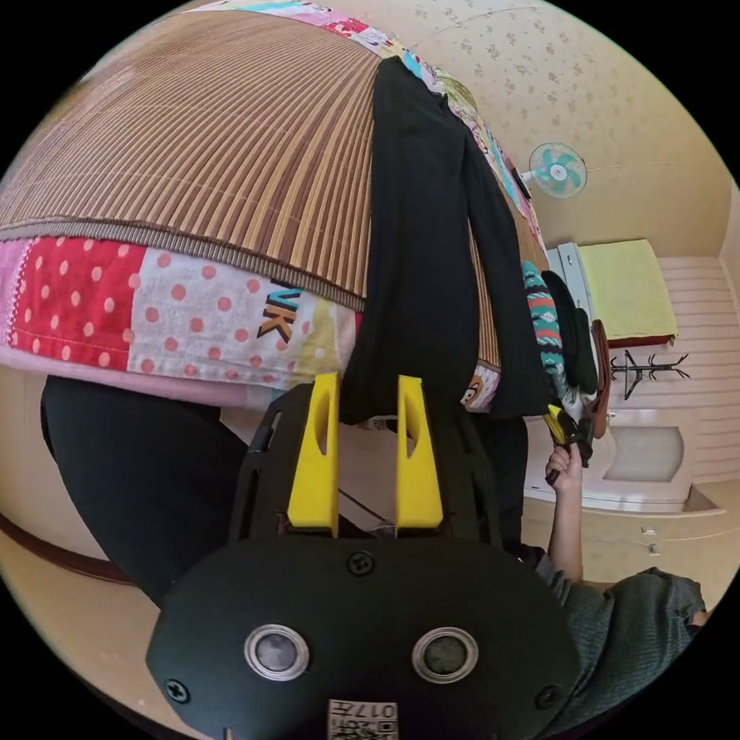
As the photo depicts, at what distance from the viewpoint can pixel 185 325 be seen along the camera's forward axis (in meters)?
0.146

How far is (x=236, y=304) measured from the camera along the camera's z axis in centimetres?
16.4

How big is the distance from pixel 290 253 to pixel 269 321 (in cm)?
6.2

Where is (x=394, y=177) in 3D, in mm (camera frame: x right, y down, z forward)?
(33, -265, 258)

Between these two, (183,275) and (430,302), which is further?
(430,302)

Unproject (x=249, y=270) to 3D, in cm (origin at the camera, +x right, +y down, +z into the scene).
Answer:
(-9.6, -8.0, 16.3)

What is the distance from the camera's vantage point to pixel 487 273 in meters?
0.407

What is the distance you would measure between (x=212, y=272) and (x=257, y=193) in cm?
8.6

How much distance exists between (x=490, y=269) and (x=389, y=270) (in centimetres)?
27.9

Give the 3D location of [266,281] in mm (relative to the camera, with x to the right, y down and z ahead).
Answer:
(-85, -74, 175)

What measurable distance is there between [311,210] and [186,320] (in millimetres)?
153

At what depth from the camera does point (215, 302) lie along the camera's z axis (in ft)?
0.505

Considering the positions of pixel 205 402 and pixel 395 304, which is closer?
pixel 205 402

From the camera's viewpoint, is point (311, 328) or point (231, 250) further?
point (311, 328)

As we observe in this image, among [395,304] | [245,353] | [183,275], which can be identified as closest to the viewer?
[183,275]

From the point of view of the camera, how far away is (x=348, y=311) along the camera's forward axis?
22.7 cm

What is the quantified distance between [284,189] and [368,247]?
0.110 meters

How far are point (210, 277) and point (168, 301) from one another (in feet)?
0.122

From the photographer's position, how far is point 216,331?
0.163 m

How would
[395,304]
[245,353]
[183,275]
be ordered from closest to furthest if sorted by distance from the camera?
[183,275] < [245,353] < [395,304]

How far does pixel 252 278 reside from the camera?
166mm

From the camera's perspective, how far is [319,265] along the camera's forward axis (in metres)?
0.201

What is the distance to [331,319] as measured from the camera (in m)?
0.218
